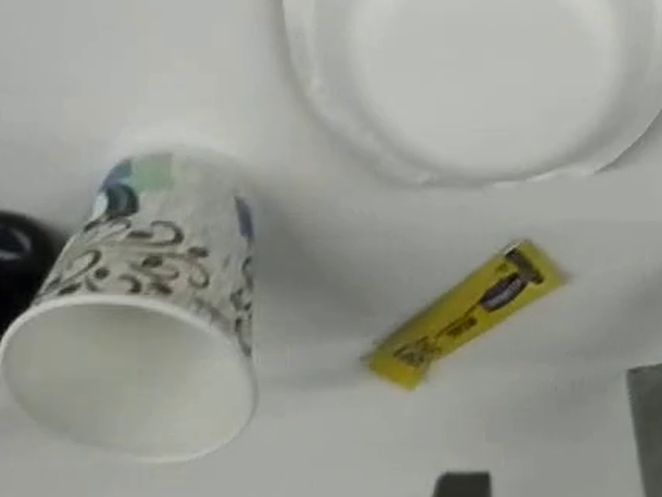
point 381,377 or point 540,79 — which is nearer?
point 540,79

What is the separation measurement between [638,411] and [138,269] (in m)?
0.265

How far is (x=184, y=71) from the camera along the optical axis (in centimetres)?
48.9

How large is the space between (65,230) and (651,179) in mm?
263

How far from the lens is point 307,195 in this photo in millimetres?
522

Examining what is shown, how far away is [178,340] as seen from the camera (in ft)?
1.512

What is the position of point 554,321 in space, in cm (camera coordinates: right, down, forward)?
(11.1, 3.6, 55.9)

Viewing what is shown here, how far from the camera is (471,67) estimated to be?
420mm

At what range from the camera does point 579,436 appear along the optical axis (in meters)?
0.612

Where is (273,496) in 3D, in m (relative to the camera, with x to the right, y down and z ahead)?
(-0.032, 0.142, 0.662)

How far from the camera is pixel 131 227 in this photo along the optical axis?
1.480 feet

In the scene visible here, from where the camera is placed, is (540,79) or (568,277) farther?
(568,277)

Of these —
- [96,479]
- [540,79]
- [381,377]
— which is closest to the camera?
[540,79]

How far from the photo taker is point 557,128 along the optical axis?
431 millimetres

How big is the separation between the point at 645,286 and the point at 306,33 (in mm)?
205

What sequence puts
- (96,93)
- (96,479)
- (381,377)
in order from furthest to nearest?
1. (96,479)
2. (381,377)
3. (96,93)

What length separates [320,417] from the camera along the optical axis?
0.617m

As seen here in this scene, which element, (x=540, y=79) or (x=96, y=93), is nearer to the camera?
(x=540, y=79)

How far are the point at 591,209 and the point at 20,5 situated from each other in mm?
244

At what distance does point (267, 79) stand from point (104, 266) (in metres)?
0.108

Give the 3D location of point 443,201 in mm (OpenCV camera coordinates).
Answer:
(51, -21, 517)

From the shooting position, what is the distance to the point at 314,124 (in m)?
0.498

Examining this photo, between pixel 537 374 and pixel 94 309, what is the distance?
23.5 centimetres
